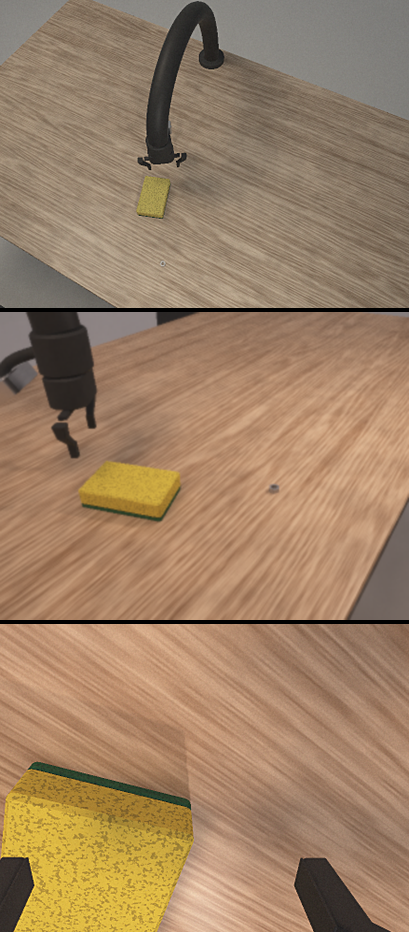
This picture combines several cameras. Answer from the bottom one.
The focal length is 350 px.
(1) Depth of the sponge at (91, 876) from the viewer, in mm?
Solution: Roughly 143 millimetres.
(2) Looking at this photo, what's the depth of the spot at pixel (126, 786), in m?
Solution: Roughly 0.152 metres.
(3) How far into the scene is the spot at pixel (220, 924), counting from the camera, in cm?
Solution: Roughly 20.5 centimetres.
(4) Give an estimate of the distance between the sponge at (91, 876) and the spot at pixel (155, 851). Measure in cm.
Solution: Roughly 3.0 centimetres.
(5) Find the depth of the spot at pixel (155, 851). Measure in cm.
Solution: Roughly 13.9 centimetres.
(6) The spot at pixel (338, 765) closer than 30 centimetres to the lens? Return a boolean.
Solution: True
